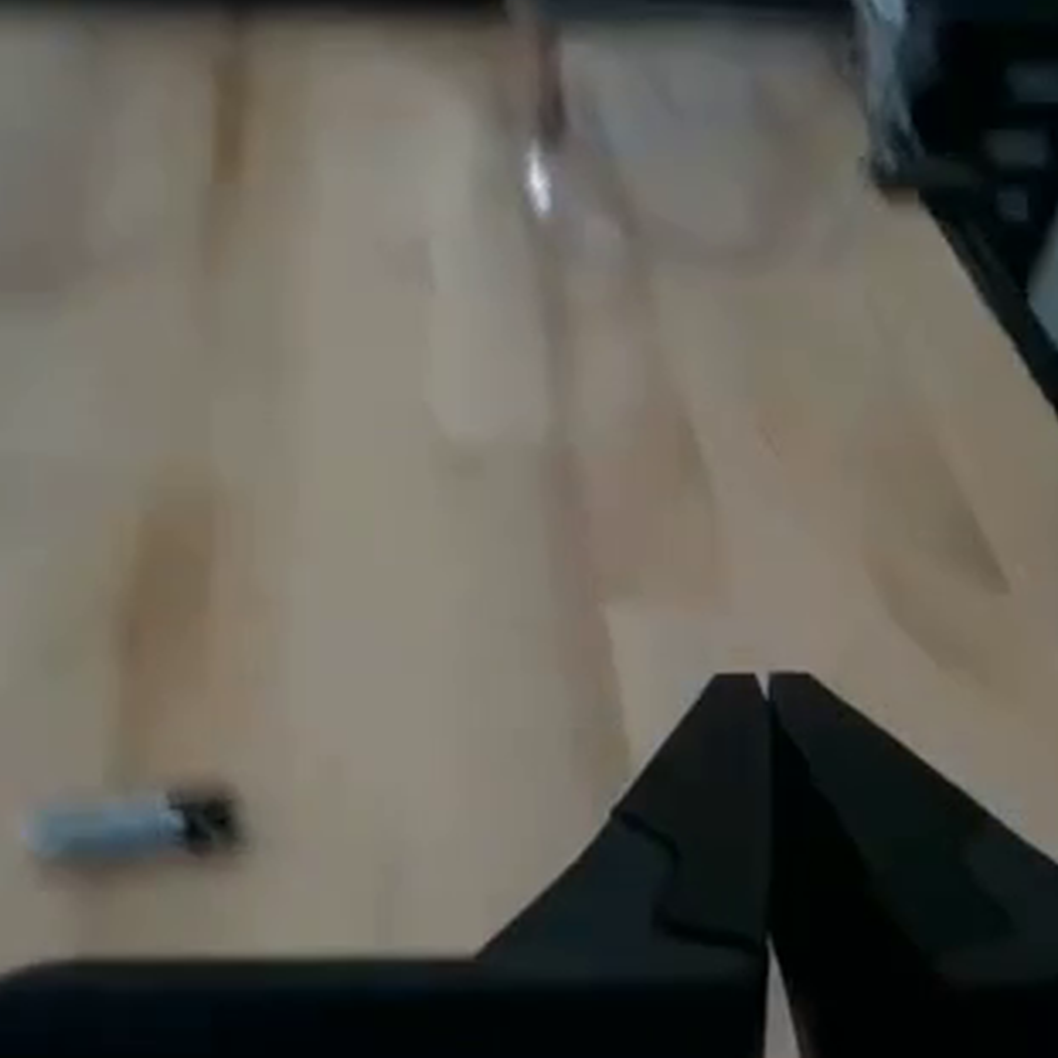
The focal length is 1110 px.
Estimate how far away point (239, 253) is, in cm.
45.9
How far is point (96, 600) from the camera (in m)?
0.329
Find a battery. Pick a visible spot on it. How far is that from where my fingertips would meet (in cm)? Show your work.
Where the fingertips would meet: pixel (755, 726), depth ≈ 11.0 cm
Battery: pixel (130, 828), depth ≈ 26.9 cm
Forward = object depth − fingertip depth = 26.9 − 11.0 = 15.9 cm
Right of the fingertips ≈ -13.9 cm
Down from the fingertips ≈ 5.3 cm
Total distance = √(forward² + right² + down²) = √(15.9² + (-13.9)² + 5.3²) = 21.8 cm
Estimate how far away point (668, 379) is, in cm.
43.2
